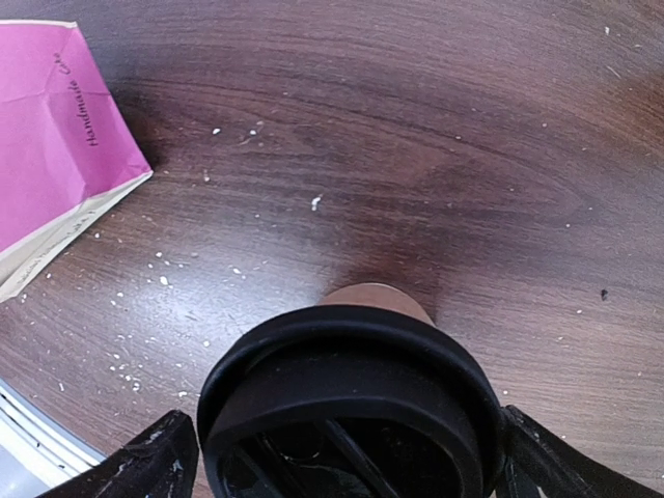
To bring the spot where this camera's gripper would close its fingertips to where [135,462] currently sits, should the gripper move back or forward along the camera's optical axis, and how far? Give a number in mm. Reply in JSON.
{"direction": "back", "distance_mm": 29}

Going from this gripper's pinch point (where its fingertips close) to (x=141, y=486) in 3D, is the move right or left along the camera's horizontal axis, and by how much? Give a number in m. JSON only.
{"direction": "left", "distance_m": 0.048}

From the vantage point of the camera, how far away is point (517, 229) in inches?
6.22

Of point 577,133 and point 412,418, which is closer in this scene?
point 412,418

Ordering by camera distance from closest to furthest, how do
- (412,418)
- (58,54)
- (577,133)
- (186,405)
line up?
(412,418) < (58,54) < (577,133) < (186,405)

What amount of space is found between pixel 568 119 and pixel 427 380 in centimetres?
15.4

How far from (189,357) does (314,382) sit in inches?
6.13

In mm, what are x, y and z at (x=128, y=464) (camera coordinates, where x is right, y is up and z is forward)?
(-48, -50, 60)

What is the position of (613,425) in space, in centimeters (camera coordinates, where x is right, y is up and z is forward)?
(18.3, -11.9, 16.1)

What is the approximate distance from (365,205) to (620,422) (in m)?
0.223

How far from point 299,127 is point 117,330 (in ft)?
0.580

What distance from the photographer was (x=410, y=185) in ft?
0.535

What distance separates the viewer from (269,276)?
0.179m

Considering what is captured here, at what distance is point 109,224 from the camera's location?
19.1cm

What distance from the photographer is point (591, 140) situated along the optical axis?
0.476ft

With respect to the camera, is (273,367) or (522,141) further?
(522,141)

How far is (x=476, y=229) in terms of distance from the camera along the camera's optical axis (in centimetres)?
16.1

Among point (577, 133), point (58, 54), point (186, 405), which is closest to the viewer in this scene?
point (58, 54)

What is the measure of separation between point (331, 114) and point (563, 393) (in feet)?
0.664

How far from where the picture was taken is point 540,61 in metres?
0.144

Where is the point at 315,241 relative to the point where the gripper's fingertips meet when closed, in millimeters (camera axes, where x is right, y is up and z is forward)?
(-12, 57, 81)

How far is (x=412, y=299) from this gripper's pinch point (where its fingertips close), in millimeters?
89

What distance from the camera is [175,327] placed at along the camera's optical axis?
193 mm

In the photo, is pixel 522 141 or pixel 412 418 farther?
pixel 522 141

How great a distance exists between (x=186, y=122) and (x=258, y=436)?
16.4 cm

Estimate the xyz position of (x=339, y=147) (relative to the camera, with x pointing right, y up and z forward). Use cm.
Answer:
(0.1, 4.7, 16.5)

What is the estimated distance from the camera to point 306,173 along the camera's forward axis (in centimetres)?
16.9
